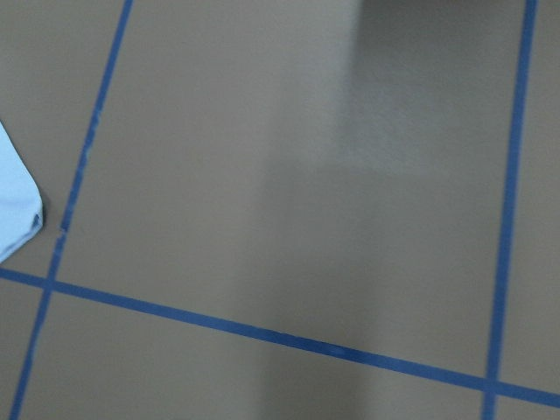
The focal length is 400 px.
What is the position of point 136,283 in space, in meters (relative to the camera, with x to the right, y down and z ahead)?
(-0.136, 0.071, 0.380)

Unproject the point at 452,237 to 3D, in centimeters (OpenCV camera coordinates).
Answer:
(14.5, 2.4, 34.3)

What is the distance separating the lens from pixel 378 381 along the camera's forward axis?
0.332 meters

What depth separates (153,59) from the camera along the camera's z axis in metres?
0.424

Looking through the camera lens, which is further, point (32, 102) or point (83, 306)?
point (32, 102)

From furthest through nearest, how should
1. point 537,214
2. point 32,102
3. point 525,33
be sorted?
point 32,102, point 525,33, point 537,214

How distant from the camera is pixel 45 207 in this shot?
411 mm

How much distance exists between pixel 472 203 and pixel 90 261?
0.356m

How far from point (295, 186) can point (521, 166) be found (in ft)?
0.641

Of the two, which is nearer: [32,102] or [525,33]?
[525,33]

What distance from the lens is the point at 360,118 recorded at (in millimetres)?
377

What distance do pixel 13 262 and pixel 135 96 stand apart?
208mm

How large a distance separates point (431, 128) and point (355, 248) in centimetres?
12.8

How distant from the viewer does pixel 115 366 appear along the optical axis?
0.368 meters

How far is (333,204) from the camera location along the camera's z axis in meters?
0.365

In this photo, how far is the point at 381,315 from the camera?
0.340m

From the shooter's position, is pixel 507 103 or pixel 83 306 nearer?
pixel 507 103

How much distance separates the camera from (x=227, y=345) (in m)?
0.356

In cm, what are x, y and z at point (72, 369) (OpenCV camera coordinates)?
(-19.4, 14.9, 37.4)

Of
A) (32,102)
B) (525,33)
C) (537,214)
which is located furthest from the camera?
(32,102)

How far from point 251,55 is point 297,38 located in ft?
0.159

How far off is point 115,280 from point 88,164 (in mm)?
123

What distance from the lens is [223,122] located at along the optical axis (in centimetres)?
39.8
